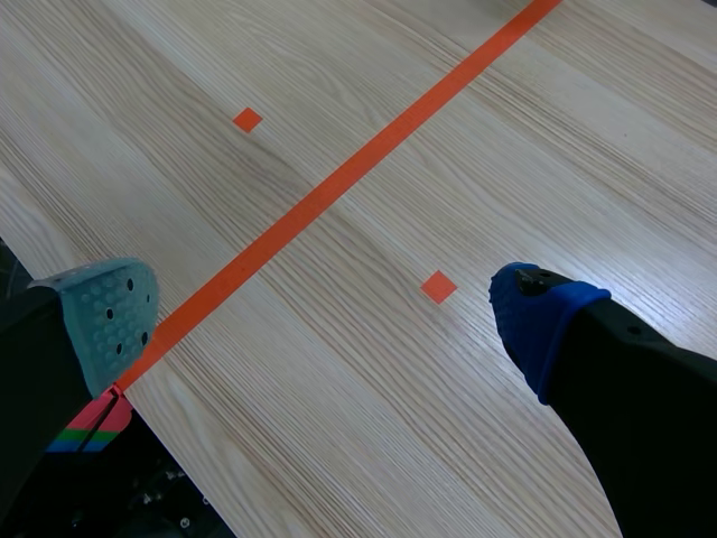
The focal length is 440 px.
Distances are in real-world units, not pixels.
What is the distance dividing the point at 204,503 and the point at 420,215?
0.26m

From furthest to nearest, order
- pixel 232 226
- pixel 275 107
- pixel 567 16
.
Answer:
1. pixel 567 16
2. pixel 275 107
3. pixel 232 226

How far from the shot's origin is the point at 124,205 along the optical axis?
351 millimetres

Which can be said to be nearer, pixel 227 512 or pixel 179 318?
pixel 227 512

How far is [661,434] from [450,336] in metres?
0.24

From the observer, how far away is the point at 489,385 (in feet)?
0.97

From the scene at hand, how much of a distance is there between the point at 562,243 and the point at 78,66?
45.8cm

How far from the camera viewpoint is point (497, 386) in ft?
0.97

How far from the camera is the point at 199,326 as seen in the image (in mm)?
315

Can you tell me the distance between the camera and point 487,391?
0.29 m

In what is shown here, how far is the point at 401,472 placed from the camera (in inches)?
10.96

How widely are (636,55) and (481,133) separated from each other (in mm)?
173

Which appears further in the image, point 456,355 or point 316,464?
point 456,355

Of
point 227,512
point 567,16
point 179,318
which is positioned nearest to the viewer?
point 227,512

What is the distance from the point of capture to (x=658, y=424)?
0.07 metres

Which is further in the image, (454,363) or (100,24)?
(100,24)

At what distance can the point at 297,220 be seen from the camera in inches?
13.50

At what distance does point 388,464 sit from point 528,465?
9.0 centimetres

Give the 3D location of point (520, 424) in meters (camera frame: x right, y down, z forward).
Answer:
(0.102, 0.103, 0.287)

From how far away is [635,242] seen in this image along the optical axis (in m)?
0.33

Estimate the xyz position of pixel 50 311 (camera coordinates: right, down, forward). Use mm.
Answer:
(-60, 8, 82)

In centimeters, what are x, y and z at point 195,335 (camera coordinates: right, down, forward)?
(-12.1, 4.9, 31.2)

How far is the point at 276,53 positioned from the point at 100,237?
0.23 metres
